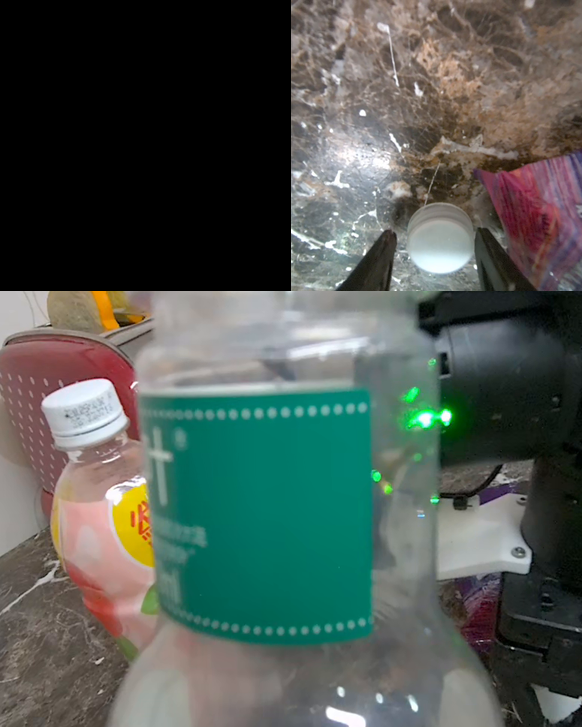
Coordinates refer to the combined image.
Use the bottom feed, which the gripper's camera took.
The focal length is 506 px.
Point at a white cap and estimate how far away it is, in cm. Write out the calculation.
Pixel: (85, 411)
Opposite edges: (49, 427), (119, 402)
Apparent span = sqrt((119 - 49)^2 + (427 - 402)^2) = 74 px
Physical span: about 2.9 cm
Distance from the camera = focal length * physical span / apparent span = 506 * 2.9 / 74 = 19.8 cm
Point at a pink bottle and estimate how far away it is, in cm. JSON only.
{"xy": [104, 537], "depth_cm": 21.4}
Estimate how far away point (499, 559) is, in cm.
22.1
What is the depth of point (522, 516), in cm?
24.1
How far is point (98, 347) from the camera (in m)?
0.385
